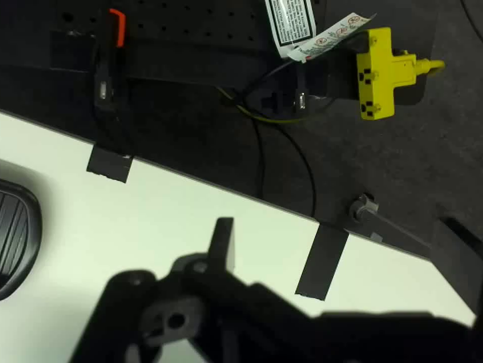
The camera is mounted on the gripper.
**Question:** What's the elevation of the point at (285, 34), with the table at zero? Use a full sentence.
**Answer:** Relative to the table, the height of the point at (285, 34) is 1.9 centimetres.

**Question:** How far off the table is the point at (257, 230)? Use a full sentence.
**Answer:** The point at (257, 230) is 0.0 centimetres above the table.

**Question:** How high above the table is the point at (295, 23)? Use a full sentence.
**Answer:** The point at (295, 23) is 1.9 centimetres above the table.

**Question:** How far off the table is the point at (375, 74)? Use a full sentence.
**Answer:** The point at (375, 74) is 4.1 centimetres above the table.

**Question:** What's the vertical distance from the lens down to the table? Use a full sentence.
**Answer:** The camera is 48.7 centimetres above the table.

